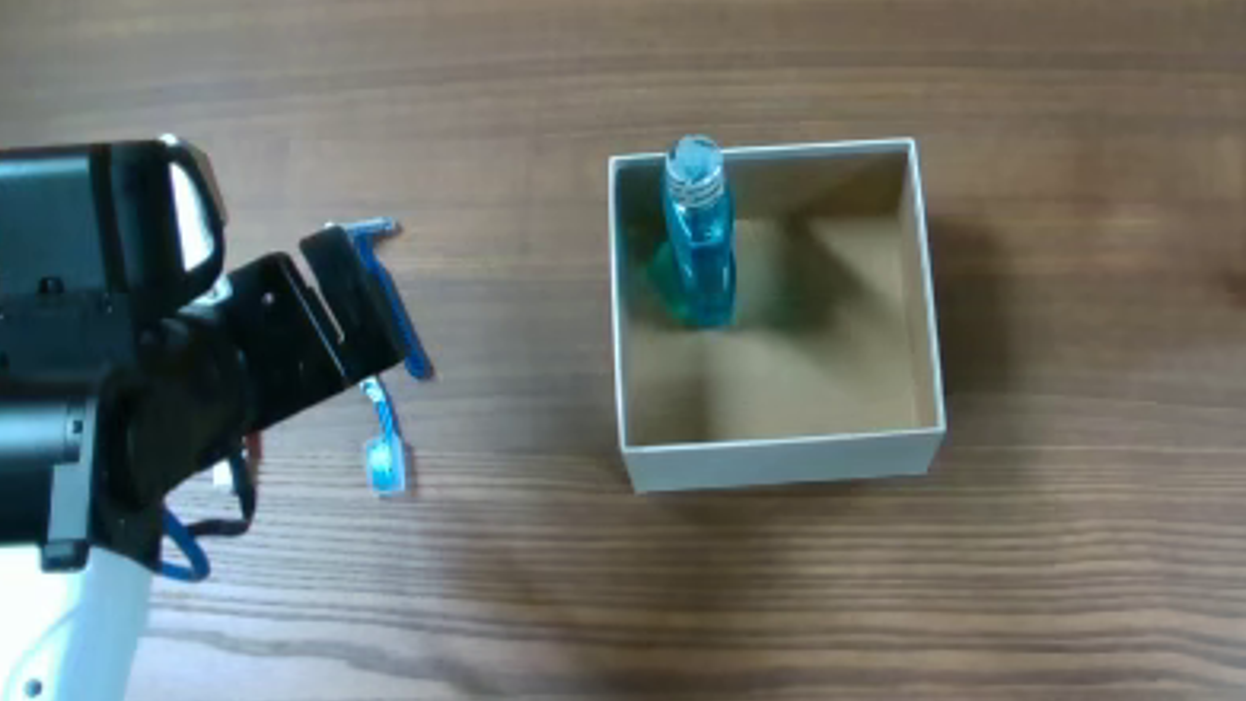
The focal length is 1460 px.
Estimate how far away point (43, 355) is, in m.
0.497
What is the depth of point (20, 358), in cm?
49.7
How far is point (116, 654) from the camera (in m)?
0.454
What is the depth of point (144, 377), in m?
0.484
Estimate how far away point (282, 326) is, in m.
0.618
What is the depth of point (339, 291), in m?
0.635
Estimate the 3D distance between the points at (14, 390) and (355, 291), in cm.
19.6
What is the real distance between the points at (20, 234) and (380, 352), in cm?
17.5
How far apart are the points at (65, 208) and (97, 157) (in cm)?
2.1
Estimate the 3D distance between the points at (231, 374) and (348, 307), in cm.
7.4
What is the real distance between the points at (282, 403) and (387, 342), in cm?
5.1
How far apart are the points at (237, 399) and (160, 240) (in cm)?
8.1
